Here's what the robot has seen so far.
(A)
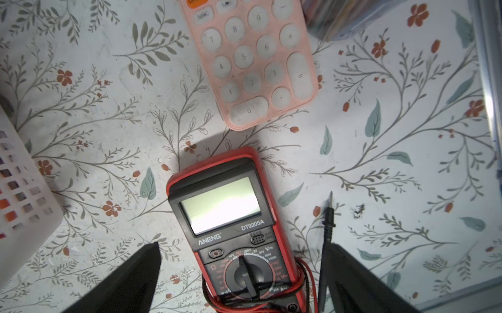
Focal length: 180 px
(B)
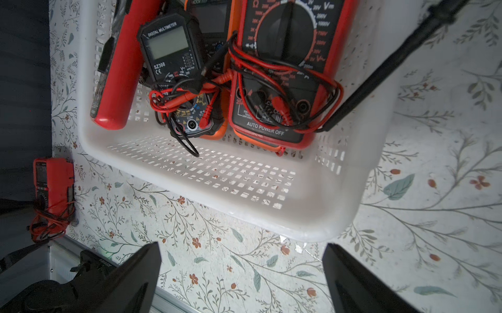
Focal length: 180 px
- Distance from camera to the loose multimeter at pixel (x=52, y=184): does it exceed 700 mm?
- No.
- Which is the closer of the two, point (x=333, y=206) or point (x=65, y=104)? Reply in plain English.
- It looks like point (x=333, y=206) is nearer.
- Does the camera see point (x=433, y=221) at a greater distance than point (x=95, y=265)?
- No.
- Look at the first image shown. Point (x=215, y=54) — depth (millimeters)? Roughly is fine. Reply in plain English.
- I'd estimate 150 mm.
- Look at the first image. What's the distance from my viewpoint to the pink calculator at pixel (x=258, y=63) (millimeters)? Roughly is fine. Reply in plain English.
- Looks like 151 mm.
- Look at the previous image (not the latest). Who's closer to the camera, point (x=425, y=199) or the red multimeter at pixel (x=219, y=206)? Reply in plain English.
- Pretty sure it's the red multimeter at pixel (x=219, y=206).
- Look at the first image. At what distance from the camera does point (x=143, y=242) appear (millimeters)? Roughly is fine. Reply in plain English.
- I'd say 200 mm.
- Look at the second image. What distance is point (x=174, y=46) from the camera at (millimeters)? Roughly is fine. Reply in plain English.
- Roughly 187 mm from the viewpoint.
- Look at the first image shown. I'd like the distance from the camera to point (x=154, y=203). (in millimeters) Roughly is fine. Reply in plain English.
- Somewhere near 189 mm.
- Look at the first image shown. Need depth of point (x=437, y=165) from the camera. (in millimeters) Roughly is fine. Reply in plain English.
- The camera is 176 mm from point (x=437, y=165).
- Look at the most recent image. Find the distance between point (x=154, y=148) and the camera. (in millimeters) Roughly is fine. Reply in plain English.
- That's 262 mm.
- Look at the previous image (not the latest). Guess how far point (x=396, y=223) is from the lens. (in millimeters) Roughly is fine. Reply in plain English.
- Around 189 mm.
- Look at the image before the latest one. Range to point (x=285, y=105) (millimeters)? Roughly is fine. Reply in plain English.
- It's about 158 mm away.
